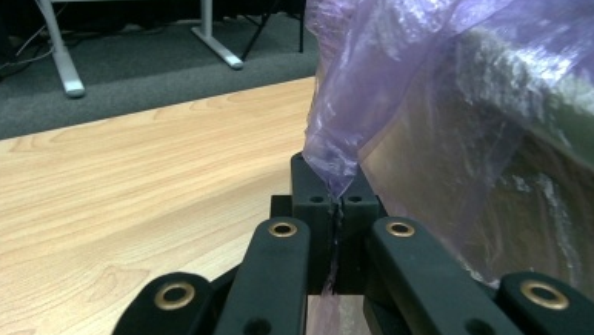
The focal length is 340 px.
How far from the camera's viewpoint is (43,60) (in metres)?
1.51

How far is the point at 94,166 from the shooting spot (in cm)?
28.4

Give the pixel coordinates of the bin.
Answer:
[553, 143]

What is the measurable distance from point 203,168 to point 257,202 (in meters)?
0.06

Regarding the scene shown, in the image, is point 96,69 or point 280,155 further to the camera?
point 96,69

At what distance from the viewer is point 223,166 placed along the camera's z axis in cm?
31.3

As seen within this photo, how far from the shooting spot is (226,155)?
32.5cm

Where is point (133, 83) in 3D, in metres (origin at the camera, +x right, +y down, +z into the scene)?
(-0.748, -0.382, 1.516)

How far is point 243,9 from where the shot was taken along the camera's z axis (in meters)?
2.12

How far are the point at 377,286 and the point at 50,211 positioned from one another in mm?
264

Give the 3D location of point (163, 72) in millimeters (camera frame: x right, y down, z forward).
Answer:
(-652, -463, 1631)

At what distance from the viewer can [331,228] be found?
0.09 meters

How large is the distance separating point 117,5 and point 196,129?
6.034 feet

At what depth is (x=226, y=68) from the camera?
1782 mm

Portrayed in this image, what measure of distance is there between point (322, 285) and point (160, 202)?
0.706ft

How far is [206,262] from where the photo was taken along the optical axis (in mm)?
236

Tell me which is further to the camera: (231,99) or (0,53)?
(0,53)

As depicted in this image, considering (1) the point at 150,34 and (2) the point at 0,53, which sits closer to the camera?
(2) the point at 0,53
